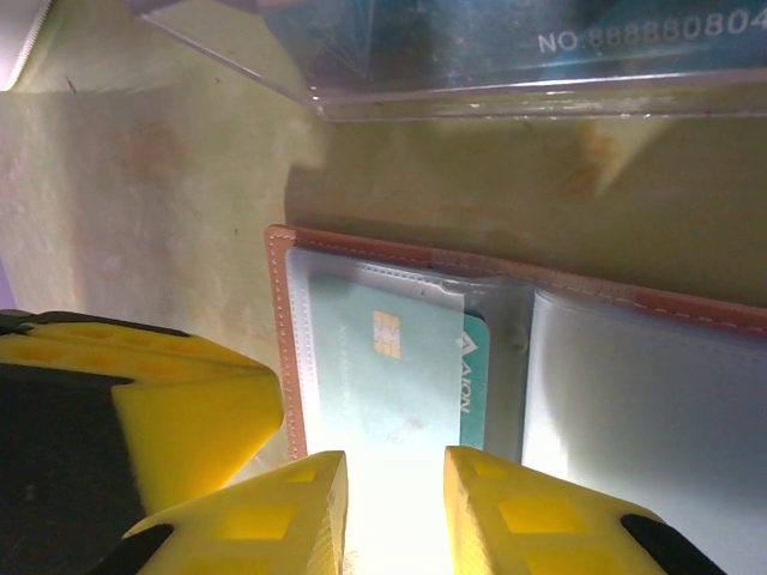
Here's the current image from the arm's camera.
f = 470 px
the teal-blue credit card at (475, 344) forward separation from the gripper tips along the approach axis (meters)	0.011
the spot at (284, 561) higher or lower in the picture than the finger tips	lower
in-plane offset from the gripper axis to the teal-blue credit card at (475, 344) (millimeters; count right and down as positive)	(16, -23)
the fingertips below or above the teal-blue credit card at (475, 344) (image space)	below
